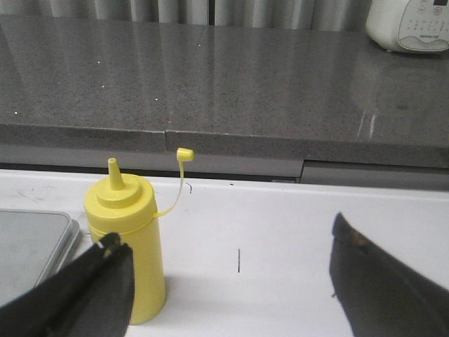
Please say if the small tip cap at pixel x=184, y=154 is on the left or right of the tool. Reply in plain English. I'm going with left.
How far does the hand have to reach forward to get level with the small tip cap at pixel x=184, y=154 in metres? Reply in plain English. Around 0.150 meters to go.
